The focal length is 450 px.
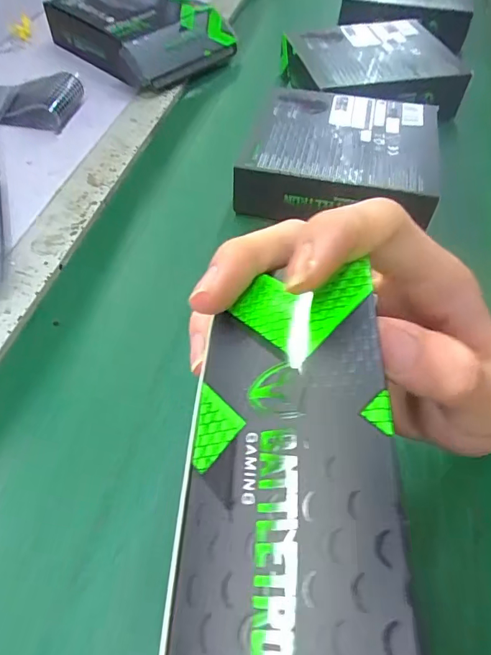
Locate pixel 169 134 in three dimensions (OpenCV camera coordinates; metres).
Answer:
(-0.098, -0.249, 0.588)

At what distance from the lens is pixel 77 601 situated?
261 mm

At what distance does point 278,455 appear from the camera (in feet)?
0.359

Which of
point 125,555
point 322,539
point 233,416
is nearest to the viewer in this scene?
point 322,539

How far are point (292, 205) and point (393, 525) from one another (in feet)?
1.200

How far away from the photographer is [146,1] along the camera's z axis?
0.605m

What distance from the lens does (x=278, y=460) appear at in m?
0.109

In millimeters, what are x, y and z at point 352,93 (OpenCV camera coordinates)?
(114, -251, 488)

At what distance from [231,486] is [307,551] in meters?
0.025

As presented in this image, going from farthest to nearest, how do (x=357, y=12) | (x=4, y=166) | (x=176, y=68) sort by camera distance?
1. (x=357, y=12)
2. (x=176, y=68)
3. (x=4, y=166)

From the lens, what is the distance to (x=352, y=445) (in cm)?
10.3

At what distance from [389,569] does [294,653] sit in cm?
2.4

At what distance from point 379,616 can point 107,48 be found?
66.7 cm

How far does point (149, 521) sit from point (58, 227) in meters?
0.287

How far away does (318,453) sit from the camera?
0.345ft

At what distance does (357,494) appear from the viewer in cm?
9.6

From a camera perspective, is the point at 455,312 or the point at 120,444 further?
the point at 120,444

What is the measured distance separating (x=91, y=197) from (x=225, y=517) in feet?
1.388

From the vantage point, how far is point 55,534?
0.927 feet

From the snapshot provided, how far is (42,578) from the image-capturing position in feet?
0.881

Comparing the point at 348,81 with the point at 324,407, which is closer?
the point at 324,407

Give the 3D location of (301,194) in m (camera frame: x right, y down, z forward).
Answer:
(0.051, -0.120, 0.413)
